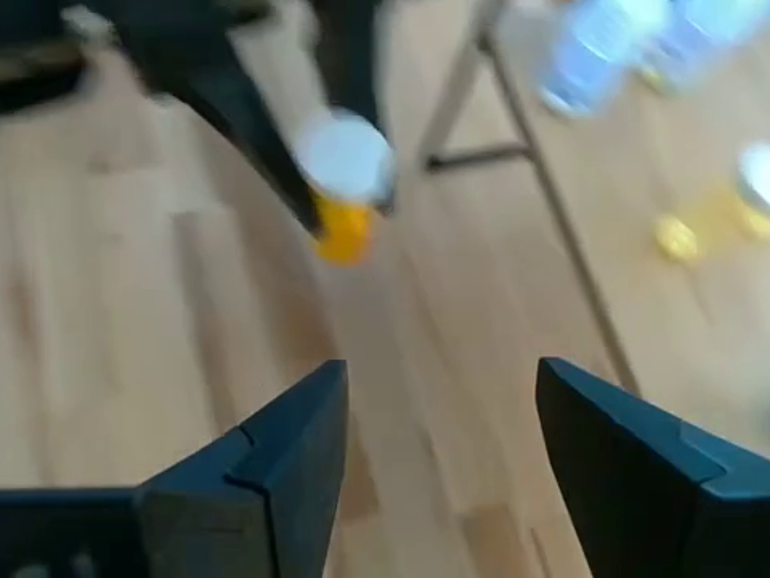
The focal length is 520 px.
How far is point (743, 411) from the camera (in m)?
0.232
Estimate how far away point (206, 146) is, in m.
0.380
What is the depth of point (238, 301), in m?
0.349
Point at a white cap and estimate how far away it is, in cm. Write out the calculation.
Pixel: (344, 151)
Edge pixels: (310, 122), (384, 196)
Size in the image = √((384 − 310)² + (196 − 122)²) = 105 px
Actual size ≈ 3.0 cm
Distance = focal length × actual size ÷ size in the image = 520 × 3.0 ÷ 105 = 14.9 cm
